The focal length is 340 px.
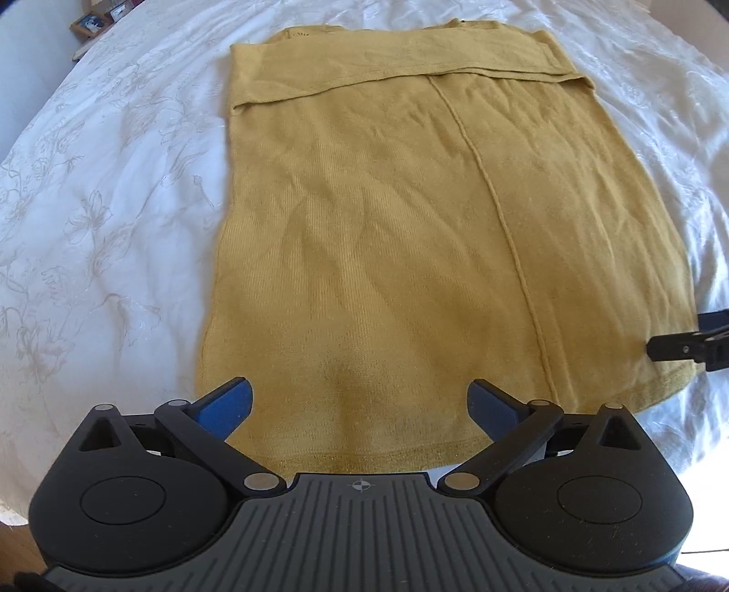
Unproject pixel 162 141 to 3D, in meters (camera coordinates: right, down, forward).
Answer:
(-0.209, -0.171, 0.281)

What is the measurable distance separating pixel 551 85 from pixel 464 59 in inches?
4.17

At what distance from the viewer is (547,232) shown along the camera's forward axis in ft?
0.708

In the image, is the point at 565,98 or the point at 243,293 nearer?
the point at 243,293

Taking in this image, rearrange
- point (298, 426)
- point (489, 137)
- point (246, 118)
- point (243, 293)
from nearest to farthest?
point (298, 426) → point (243, 293) → point (489, 137) → point (246, 118)

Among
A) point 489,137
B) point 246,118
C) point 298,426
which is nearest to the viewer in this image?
point 298,426

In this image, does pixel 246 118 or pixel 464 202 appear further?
pixel 246 118

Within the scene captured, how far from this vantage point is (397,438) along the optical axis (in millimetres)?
177

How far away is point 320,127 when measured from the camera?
0.271m

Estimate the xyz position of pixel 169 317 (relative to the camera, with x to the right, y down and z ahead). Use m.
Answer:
(-0.133, 0.009, 0.208)

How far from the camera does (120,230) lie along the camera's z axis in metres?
0.246

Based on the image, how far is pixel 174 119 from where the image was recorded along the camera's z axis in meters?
0.295

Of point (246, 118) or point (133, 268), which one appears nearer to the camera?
point (133, 268)

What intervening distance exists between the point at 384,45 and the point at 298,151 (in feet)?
0.673

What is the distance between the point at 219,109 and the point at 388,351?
307mm

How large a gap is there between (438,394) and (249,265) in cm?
14.6

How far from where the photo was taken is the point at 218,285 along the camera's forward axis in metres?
0.215

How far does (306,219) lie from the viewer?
0.233m

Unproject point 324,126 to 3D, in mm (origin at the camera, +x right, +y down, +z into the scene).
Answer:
(-32, -158, 272)

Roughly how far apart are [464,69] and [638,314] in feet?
0.976

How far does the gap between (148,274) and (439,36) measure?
419 millimetres

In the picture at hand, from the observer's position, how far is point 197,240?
23.3cm

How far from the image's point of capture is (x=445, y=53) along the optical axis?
0.302 metres
